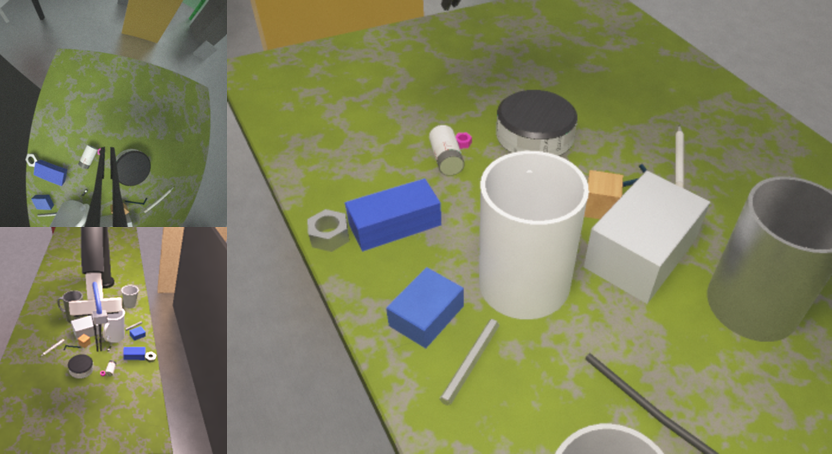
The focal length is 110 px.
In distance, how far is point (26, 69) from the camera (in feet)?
3.240

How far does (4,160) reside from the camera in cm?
39.7

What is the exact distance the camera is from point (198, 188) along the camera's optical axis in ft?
0.871

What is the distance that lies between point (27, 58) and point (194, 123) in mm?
1674

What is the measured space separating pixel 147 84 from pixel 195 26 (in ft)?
8.249

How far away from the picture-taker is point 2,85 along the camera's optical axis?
1.172 ft

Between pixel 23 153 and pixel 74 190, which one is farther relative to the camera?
pixel 23 153

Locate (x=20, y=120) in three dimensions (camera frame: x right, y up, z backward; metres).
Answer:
(-0.602, -0.048, -0.558)

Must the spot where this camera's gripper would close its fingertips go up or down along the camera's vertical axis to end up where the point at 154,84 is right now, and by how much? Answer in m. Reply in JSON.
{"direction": "up", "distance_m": 0.122}

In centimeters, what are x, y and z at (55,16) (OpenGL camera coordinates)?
(-90.6, 159.7, -118.6)

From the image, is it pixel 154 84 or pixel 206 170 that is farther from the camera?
pixel 206 170

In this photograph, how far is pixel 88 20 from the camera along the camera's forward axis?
47.85 inches

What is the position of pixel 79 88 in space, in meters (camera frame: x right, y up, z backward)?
(-0.086, 0.063, -0.272)

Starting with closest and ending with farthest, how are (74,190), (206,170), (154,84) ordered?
(74,190) → (154,84) → (206,170)

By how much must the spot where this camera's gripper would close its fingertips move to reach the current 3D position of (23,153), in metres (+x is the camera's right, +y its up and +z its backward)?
(-0.649, -0.263, -0.490)

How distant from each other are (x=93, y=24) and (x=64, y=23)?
434 millimetres

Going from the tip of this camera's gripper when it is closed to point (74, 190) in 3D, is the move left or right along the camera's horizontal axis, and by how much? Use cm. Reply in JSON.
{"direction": "left", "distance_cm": 8.7}

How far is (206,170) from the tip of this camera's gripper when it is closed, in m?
1.773

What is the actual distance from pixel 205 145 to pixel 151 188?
0.778 feet

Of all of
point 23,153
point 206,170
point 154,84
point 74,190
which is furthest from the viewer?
point 206,170

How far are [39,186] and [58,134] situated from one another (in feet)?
0.526

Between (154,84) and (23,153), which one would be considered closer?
(154,84)

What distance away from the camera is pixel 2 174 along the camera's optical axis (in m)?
0.370

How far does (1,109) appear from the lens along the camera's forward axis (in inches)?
14.82

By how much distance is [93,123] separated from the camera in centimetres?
26.2

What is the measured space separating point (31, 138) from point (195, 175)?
512 mm

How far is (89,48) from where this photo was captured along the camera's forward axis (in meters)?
1.119
